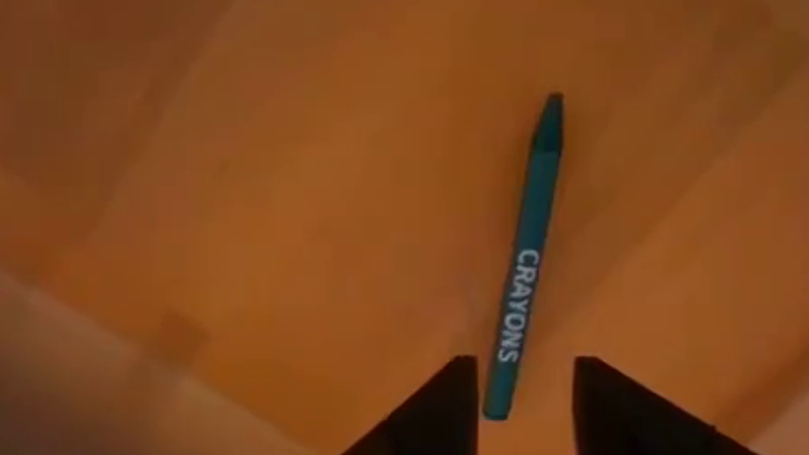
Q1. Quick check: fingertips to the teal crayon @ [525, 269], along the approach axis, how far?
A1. About 4.5 centimeters, forward only.

